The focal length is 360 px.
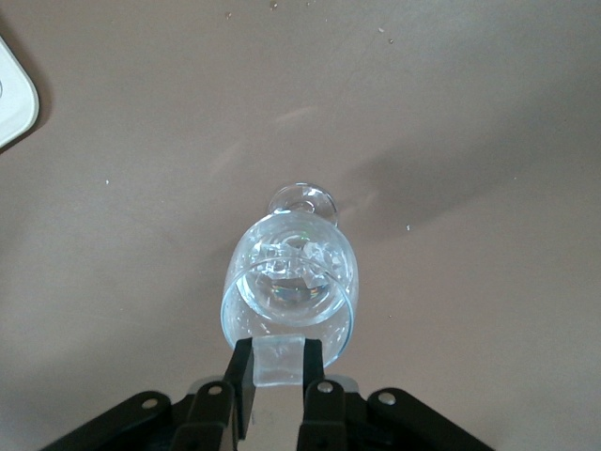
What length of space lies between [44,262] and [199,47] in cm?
27.6

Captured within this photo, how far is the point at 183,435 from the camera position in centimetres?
8.9

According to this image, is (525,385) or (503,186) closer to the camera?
(503,186)

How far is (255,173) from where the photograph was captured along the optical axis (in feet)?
1.143

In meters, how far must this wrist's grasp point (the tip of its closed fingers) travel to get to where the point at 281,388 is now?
0.283

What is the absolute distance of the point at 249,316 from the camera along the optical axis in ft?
0.639

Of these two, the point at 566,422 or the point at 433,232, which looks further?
the point at 566,422

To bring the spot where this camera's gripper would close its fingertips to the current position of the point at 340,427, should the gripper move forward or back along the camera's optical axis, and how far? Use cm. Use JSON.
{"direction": "back", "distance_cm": 7.2}

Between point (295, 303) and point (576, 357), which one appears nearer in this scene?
point (295, 303)

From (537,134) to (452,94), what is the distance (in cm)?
8.8

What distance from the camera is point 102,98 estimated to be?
0.335 metres

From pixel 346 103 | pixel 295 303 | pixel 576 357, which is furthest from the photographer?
pixel 576 357

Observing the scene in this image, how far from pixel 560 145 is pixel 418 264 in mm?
168

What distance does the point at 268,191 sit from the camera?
0.353m

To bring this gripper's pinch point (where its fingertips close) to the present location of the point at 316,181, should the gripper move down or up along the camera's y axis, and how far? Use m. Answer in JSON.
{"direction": "up", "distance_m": 0.103}

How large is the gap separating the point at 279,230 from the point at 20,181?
0.959 ft

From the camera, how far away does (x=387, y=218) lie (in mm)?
355

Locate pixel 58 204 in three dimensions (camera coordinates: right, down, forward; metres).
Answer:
(-0.247, -0.023, 0.365)

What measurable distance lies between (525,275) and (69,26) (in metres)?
0.491

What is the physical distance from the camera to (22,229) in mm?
374

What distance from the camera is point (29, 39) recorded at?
0.324m

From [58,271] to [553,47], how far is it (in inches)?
20.56

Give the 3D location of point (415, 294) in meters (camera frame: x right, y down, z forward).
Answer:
(0.117, 0.070, 0.376)

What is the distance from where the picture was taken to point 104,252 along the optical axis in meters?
0.377

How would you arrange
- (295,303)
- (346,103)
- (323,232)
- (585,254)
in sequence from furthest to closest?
(585,254), (346,103), (323,232), (295,303)

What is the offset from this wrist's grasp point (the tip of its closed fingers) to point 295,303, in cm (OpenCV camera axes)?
(0.7, -1.6, 4.7)

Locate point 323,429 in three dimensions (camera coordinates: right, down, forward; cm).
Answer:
(0.5, 5.1, 9.0)
